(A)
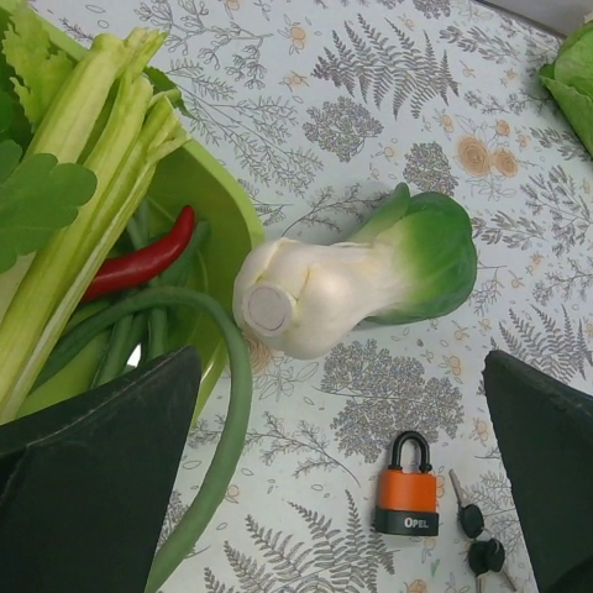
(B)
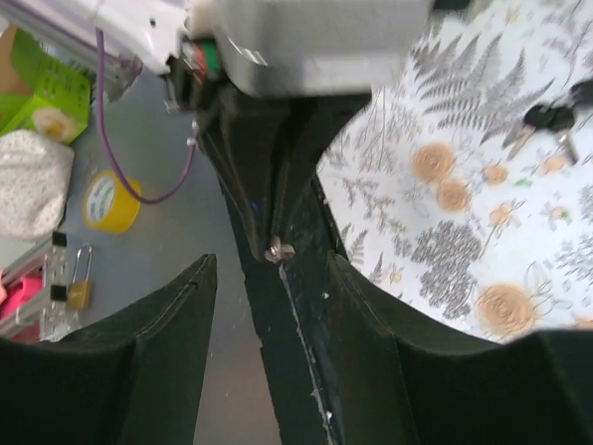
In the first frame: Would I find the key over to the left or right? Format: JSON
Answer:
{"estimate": "right"}
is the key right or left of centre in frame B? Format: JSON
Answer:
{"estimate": "right"}
